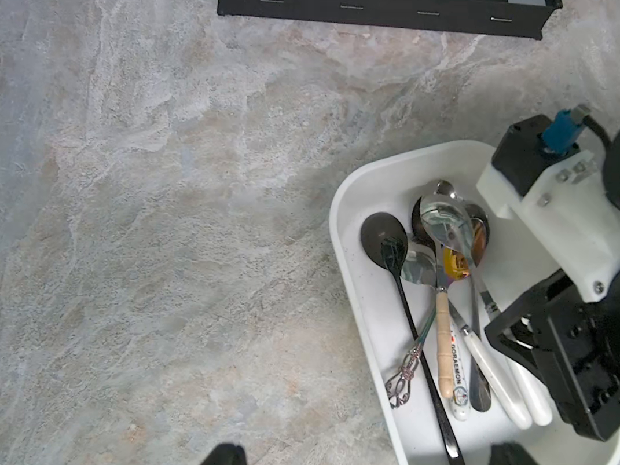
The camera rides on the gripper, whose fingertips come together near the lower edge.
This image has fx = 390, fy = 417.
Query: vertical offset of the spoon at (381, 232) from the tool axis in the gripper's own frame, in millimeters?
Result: down: 60 millimeters
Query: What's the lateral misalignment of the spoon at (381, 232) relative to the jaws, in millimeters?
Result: right: 11 millimeters
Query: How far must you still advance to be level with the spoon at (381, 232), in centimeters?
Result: 24.6 centimeters
